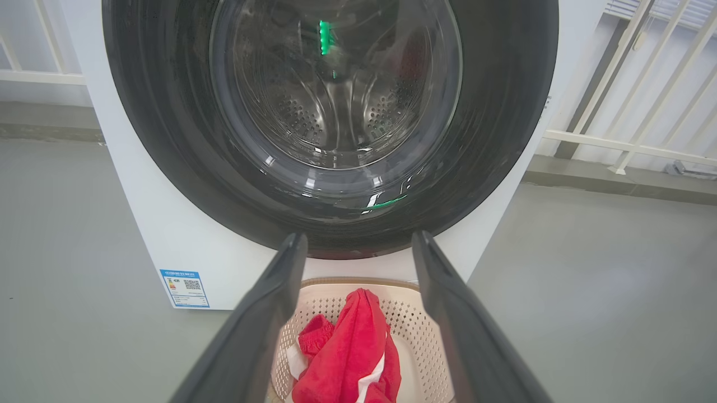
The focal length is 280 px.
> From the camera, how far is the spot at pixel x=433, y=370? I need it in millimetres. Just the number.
454
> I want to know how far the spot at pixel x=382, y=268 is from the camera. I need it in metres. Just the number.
0.51
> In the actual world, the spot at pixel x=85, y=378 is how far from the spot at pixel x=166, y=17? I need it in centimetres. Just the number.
59
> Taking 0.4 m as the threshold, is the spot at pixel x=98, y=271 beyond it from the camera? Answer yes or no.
yes
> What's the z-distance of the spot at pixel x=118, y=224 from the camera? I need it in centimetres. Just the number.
74
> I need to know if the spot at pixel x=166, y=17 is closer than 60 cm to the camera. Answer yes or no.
yes
